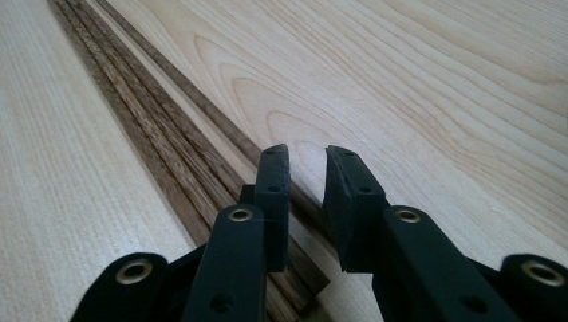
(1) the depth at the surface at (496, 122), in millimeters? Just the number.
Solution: 133
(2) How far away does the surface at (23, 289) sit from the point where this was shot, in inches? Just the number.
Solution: 4.0
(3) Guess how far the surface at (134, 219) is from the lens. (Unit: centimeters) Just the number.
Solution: 11.3
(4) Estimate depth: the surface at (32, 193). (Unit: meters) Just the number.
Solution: 0.121
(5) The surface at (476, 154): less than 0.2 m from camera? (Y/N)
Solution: Y
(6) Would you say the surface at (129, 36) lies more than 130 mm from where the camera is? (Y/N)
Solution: Y
